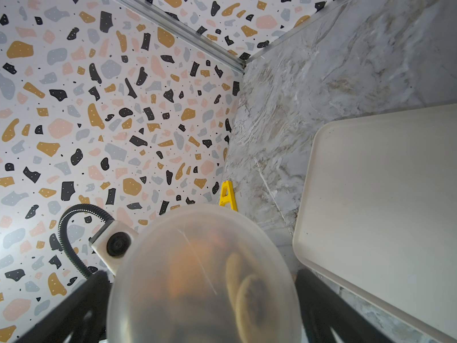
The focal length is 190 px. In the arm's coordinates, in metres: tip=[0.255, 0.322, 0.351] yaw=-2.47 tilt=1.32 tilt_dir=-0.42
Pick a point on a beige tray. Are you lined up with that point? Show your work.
Beige tray: pixel (388, 233)
Spot straight below the gripper: (443, 296)
Error right in the picture ≈ -0.021 m
Error up in the picture ≈ 0.073 m
Picture right, in the arm's axes = (cos(yaw), sin(yaw)) = (cos(-2.47), sin(-2.47)) = (-0.783, -0.622)
Picture up, in the arm's axes = (-sin(yaw), cos(yaw)) = (0.622, -0.783)
Move = error right × picture right + error up × picture up = -0.021 × (-0.783, -0.622) + 0.073 × (0.622, -0.783) = (0.062, -0.044) m
Target = tip + move = (0.255, 0.322) + (0.062, -0.044) = (0.317, 0.278) m
Length of the move = √(0.062² + (-0.044)²) = 0.076 m
Lined up (within 0.02 m)? 0.076 ≥ 0.02, so no
